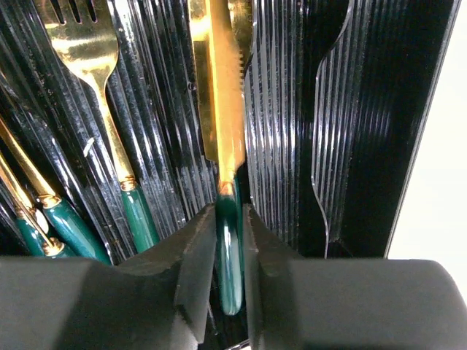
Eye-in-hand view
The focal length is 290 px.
How much reach is still needed along the approach axis to get level with the fork at (82, 32)? (in cm) 3.2 centimeters.
Tell me if the fork at (82, 32) is further right than the fingers. No.
